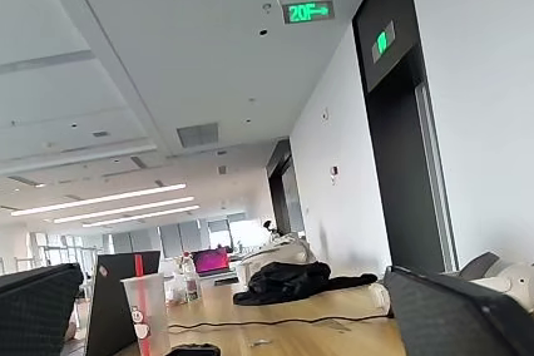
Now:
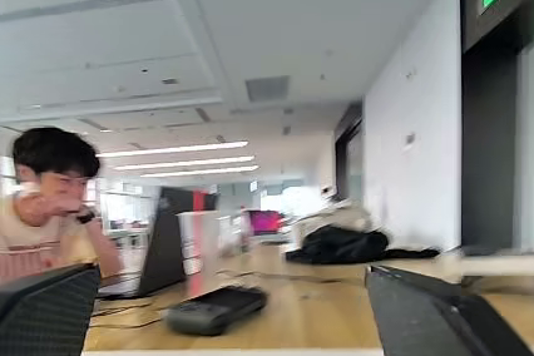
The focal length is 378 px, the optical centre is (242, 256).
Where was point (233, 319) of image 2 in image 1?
out of view
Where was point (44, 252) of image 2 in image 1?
out of view
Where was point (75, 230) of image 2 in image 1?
hidden
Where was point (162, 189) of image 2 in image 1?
[102, 259]
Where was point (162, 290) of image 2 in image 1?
out of view
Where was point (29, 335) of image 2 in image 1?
on the gripper
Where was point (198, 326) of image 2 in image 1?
out of view
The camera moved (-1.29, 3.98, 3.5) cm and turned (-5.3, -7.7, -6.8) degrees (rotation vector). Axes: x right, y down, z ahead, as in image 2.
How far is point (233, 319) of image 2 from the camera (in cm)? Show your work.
Same point in image 1: out of view, so can't triangulate
Depth by eye ≈ 53.9 cm
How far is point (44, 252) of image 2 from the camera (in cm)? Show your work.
Same point in image 1: out of view, so can't triangulate
Depth by eye ≈ 104.8 cm
